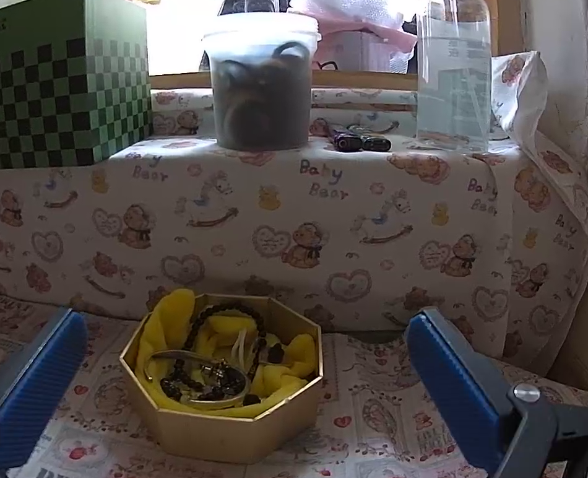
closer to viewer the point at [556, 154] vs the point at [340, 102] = point at [556, 154]
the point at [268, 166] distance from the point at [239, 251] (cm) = 7
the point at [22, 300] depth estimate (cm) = 31
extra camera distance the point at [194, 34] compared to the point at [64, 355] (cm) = 59
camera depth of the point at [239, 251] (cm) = 28
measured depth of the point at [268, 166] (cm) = 26
